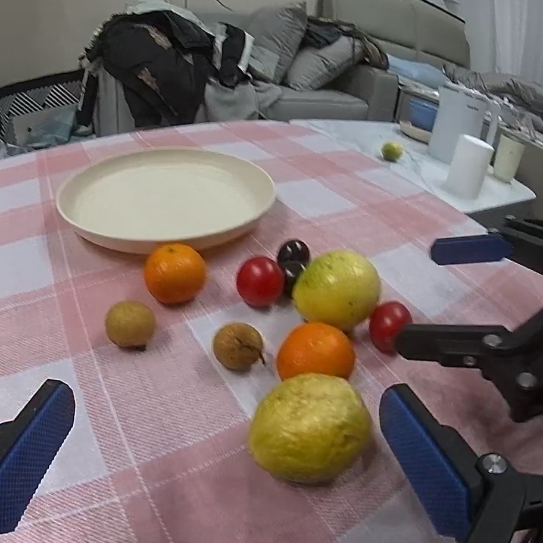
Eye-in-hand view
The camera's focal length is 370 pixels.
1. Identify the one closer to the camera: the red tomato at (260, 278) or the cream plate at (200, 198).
The red tomato
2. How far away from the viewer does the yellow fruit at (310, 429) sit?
~12.4 cm
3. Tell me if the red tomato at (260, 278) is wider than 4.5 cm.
No
